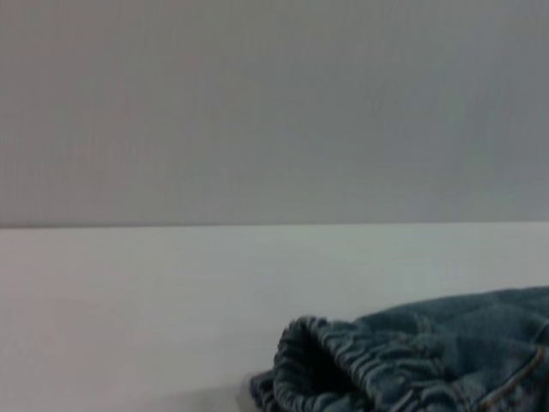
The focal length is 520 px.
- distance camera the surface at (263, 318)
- 34.4 cm.
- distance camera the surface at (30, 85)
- 32.7 cm.
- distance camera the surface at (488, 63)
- 44.4 cm.
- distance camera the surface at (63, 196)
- 37.4 cm.
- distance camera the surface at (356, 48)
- 38.8 cm.
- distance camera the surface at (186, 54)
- 34.7 cm.
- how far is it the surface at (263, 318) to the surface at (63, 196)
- 16.6 cm.
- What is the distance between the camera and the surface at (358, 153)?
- 44.6 cm.
